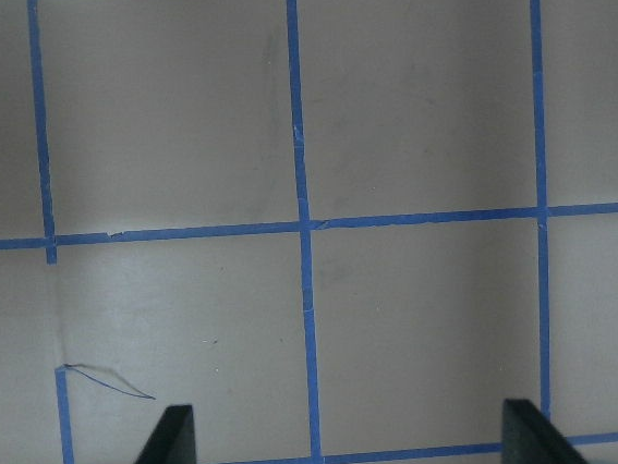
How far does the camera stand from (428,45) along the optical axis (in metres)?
0.491

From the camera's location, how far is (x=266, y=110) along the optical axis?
489 mm

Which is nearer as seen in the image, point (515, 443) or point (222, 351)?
point (515, 443)

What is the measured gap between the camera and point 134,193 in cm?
48.9

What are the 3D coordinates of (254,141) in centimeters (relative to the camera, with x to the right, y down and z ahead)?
(-5.3, -8.8, 49.0)

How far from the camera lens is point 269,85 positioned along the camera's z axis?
0.487 metres

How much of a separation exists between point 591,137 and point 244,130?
13.53 inches

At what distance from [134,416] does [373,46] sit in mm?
433

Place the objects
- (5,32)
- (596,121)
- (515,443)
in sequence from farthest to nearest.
(596,121) → (5,32) → (515,443)

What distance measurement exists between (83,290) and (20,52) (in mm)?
233

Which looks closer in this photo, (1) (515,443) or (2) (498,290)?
(1) (515,443)

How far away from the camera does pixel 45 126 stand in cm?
48.0

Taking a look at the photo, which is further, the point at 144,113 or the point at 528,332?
the point at 528,332

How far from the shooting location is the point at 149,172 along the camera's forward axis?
0.488 m

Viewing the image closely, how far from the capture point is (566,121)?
0.502m

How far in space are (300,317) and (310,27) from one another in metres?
0.282

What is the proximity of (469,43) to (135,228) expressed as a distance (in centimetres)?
37.0

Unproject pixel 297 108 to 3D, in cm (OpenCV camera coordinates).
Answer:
(-1.2, -12.0, 49.0)

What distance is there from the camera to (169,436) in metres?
0.125

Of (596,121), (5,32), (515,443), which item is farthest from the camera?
(596,121)

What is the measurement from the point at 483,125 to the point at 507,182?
0.061m

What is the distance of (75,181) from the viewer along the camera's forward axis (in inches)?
19.11

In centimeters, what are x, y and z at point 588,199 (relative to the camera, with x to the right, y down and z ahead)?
(28.0, -3.2, 50.9)
